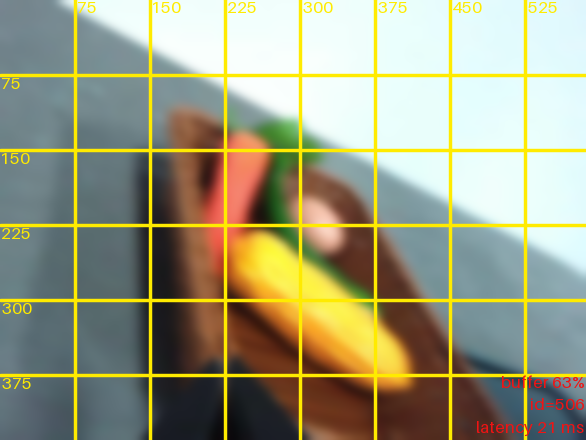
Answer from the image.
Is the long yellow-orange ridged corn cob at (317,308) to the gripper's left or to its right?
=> right
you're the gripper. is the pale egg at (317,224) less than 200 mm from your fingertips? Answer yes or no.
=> no
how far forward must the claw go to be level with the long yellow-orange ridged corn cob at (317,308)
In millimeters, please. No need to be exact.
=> 176 mm
